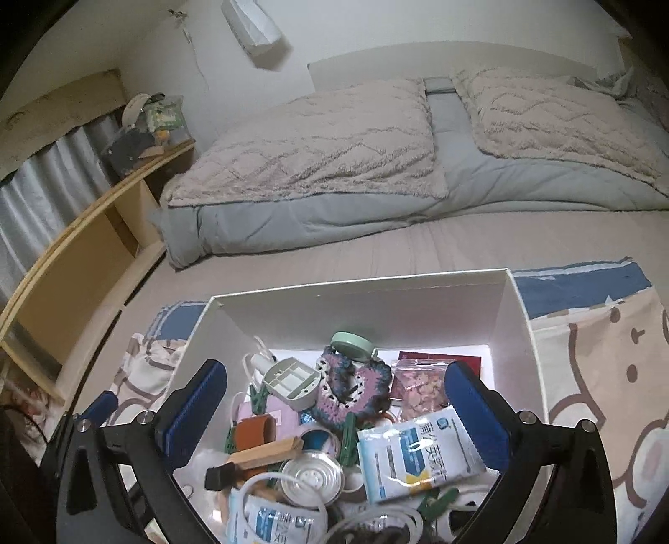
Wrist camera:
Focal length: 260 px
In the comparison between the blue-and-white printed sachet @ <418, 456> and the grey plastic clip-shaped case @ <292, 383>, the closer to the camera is the blue-and-white printed sachet.
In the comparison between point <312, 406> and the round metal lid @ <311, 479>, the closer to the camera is the round metal lid @ <311, 479>.
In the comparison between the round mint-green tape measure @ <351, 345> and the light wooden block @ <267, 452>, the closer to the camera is the light wooden block.
